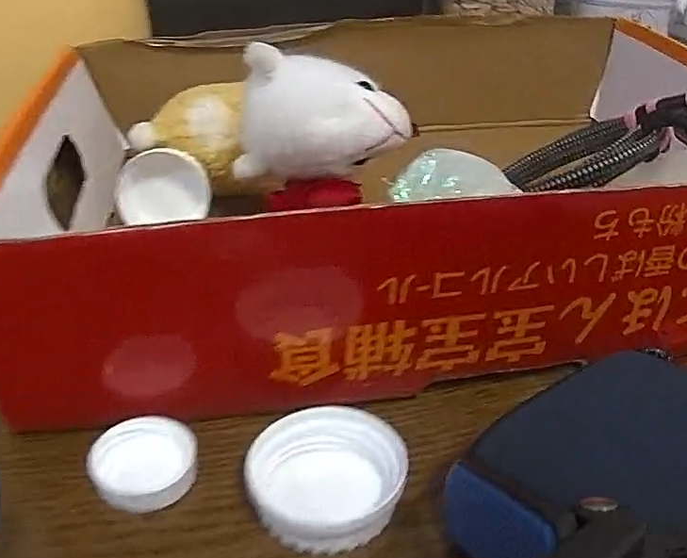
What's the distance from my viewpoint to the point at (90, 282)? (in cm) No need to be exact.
17 cm
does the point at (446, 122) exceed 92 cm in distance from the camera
No
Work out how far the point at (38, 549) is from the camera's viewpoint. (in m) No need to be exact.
0.17 m
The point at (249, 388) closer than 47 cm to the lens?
Yes
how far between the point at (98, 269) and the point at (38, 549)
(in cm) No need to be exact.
8 cm
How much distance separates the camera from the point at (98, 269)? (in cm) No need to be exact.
17 cm
